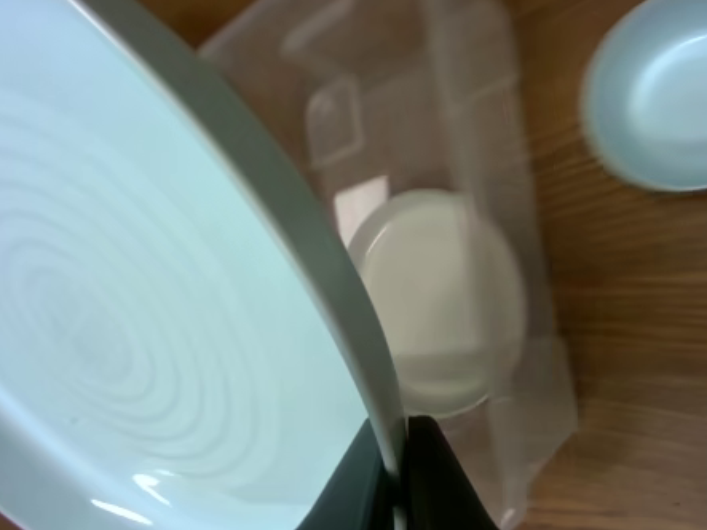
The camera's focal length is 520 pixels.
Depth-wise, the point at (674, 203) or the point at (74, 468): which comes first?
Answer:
the point at (74, 468)
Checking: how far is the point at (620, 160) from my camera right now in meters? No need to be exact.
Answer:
0.34 meters
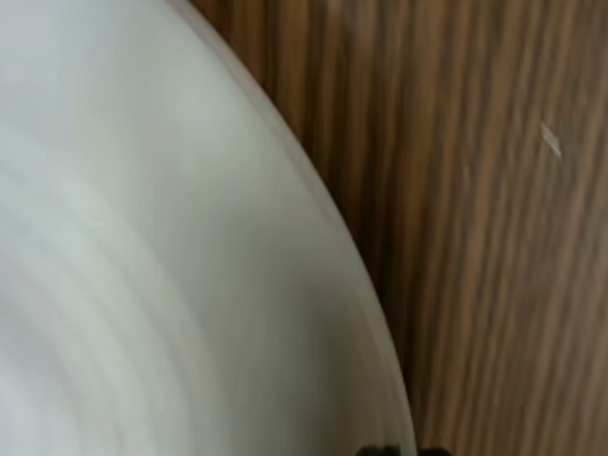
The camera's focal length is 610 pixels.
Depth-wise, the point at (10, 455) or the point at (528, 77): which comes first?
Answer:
the point at (528, 77)
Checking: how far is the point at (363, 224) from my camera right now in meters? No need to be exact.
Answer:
0.09 meters
